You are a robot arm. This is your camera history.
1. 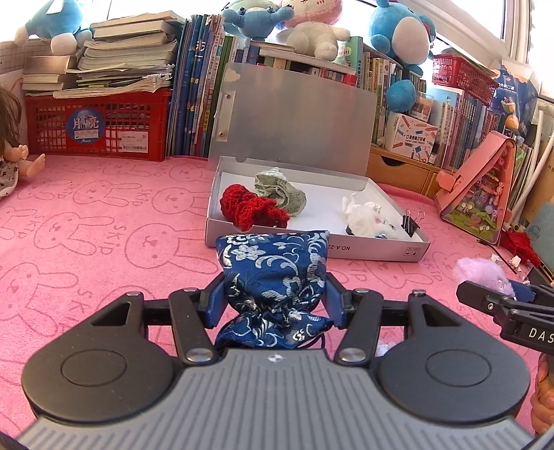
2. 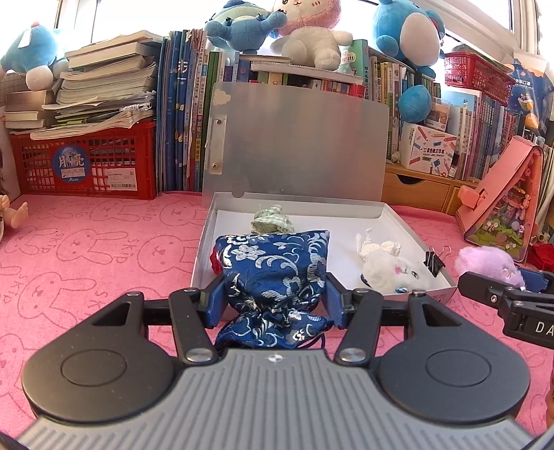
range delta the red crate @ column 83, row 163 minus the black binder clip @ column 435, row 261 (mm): 90
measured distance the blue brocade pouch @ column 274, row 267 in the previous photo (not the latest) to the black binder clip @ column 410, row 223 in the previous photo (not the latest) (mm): 308
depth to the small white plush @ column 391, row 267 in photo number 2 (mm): 251
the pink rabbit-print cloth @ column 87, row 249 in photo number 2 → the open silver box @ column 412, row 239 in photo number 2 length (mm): 460
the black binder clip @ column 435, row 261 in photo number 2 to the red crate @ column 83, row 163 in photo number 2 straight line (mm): 598
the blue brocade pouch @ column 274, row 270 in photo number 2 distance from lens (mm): 131
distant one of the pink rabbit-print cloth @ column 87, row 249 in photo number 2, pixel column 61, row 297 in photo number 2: pink rabbit-print cloth @ column 87, row 249 in photo number 2
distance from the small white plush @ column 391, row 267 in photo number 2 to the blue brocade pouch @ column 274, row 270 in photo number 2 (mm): 173
